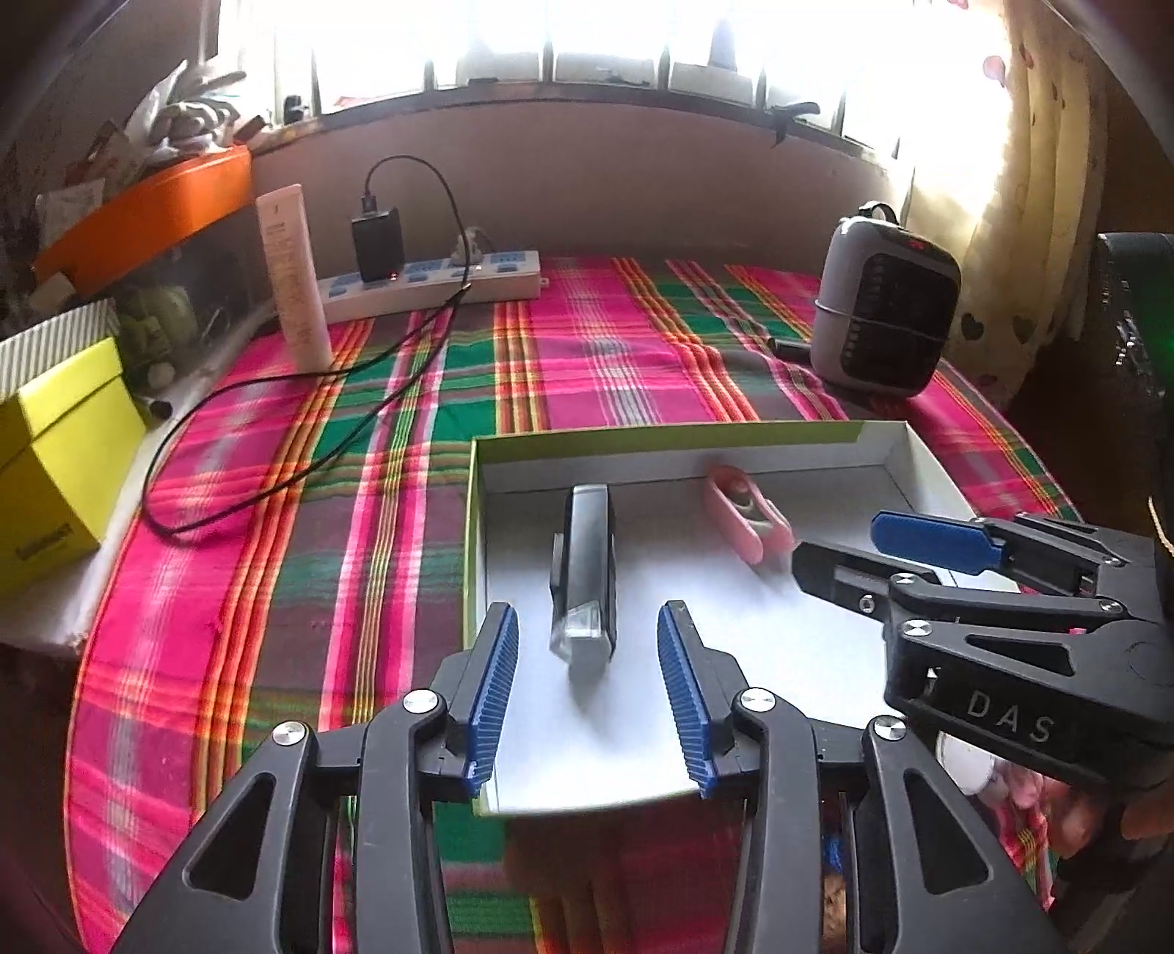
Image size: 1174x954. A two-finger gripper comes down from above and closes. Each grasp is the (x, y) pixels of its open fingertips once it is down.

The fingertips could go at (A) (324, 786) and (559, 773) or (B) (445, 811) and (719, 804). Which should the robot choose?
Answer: B

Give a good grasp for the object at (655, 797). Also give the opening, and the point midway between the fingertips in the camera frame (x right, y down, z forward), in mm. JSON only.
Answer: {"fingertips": [[579, 776], [588, 848]], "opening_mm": 25, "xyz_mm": [-1, 97, 116]}

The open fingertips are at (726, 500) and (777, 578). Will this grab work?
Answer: No

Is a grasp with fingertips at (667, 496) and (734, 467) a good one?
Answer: No

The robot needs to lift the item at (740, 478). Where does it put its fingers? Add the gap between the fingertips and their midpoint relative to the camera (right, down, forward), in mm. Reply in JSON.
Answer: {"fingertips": [[686, 560], [792, 504]], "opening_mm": 70, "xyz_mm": [73, 15, 200]}

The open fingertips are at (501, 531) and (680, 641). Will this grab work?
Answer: No

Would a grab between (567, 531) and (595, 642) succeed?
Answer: No

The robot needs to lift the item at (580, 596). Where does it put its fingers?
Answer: [[525, 582], [635, 583]]

